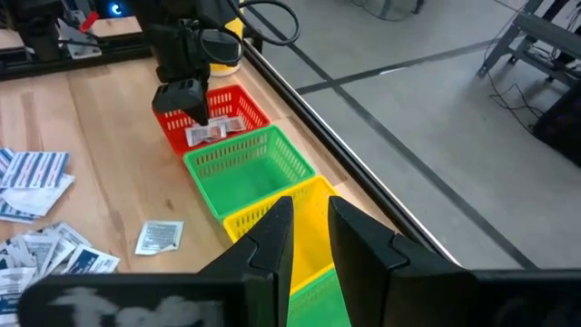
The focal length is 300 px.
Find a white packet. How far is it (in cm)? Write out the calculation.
Position in the image: (160, 235)
Opposite edges: (139, 237), (180, 237)
Span in pixels = 180 − 139 = 41 px
Physical span ≈ 5.0 cm
Depth = focal length × physical span ÷ span in pixels = 300 × 5.0 ÷ 41 = 36.6 cm
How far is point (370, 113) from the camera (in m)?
2.027
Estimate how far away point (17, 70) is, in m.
0.515
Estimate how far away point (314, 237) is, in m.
0.413
